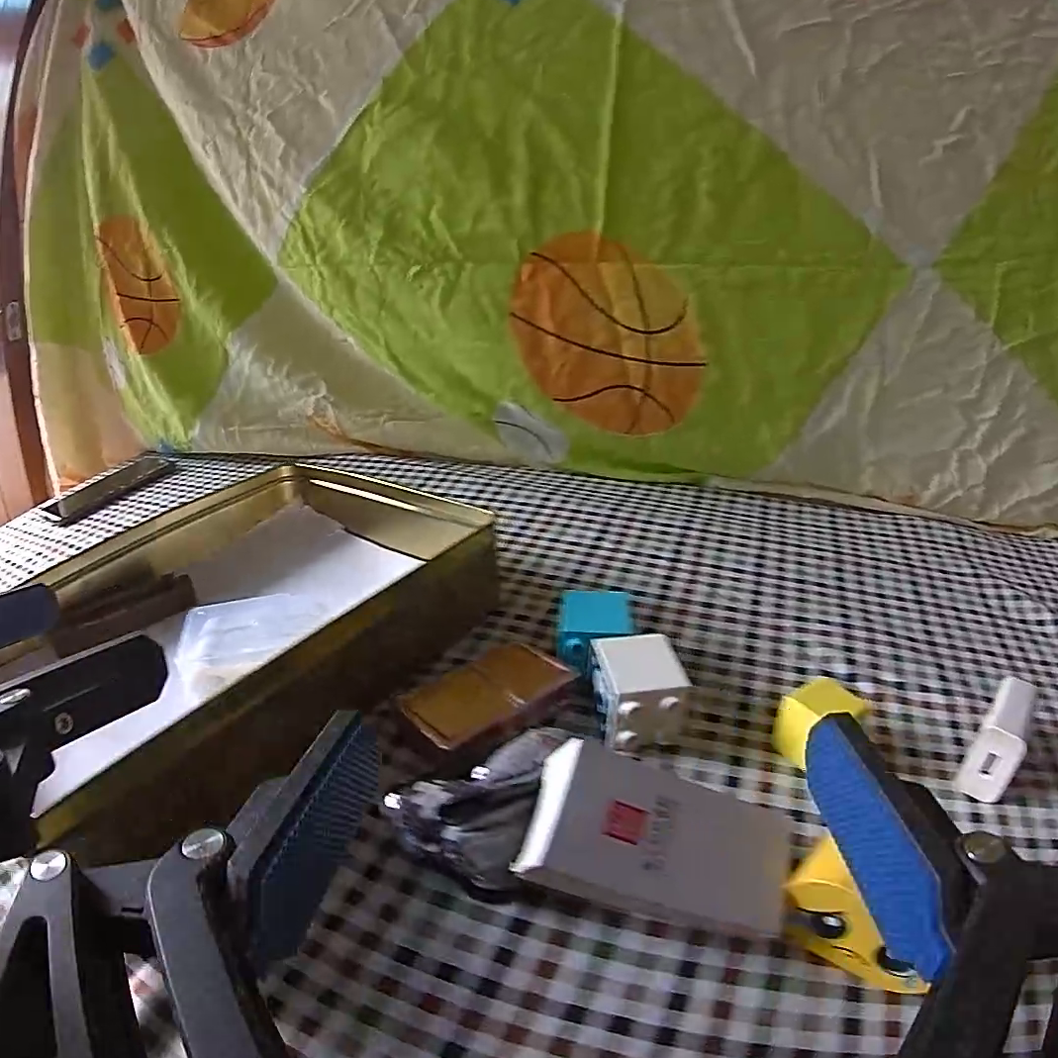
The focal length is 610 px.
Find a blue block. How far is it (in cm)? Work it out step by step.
Position in the image: (592, 614)
Edges: (558, 631), (633, 633)
Span in pixels = √((633 - 558)² + (633 - 631)²) = 75 px
Actual span ≈ 3.4 cm
Depth = focal length × actual span / span in pixels = 610 × 3.4 / 75 = 27.7 cm
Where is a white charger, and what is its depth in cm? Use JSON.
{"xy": [999, 747], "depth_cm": 19.9}
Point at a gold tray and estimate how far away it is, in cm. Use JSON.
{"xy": [185, 779], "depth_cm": 16.9}
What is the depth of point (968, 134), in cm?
32.0
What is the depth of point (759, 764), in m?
0.238
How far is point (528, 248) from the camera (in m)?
0.426
